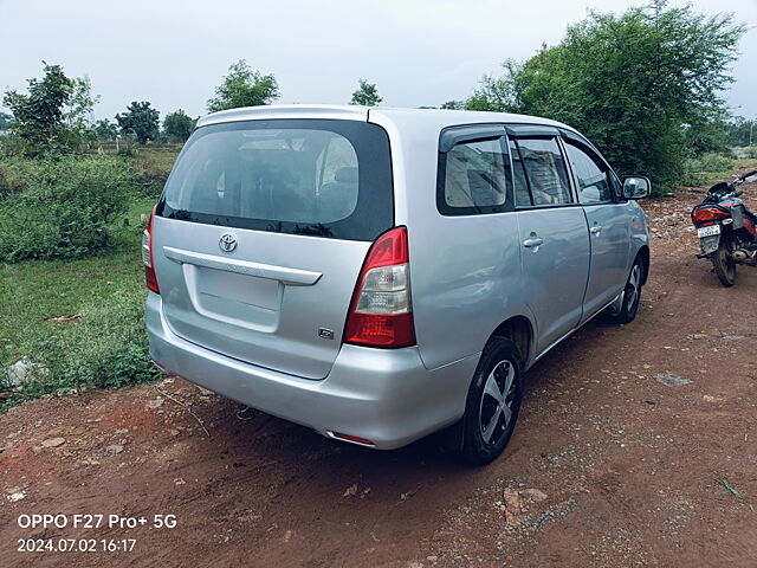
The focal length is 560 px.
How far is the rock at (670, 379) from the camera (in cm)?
418.0
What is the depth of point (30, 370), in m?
4.195
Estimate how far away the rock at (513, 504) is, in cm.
273.2
